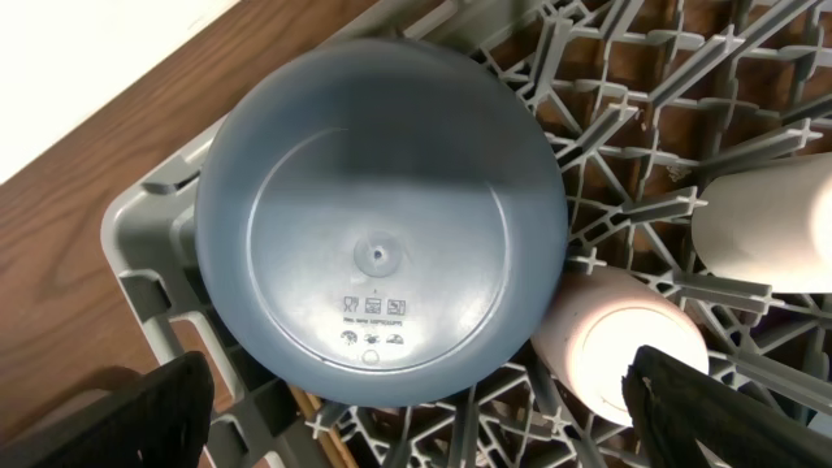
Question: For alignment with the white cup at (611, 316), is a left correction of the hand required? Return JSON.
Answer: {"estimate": false}

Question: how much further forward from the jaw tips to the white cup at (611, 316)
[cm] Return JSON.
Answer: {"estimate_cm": 7.6}

